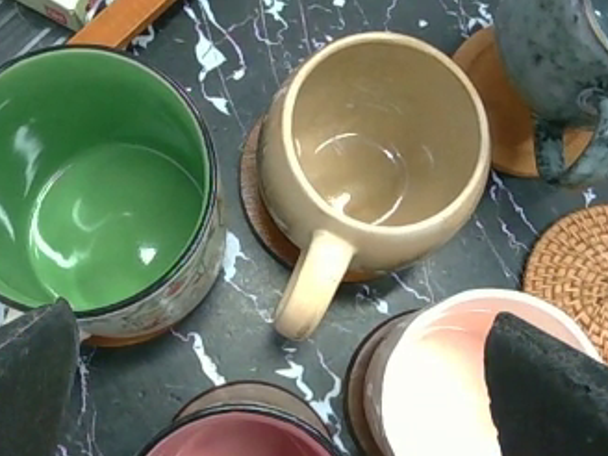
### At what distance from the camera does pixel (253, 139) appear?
It's about 38.3 cm away.

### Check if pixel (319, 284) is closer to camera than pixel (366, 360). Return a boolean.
True

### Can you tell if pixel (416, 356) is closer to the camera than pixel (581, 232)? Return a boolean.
True

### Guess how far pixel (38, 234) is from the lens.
It's about 34.8 cm away.

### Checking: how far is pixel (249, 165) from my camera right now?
Somewhere near 37.9 cm.

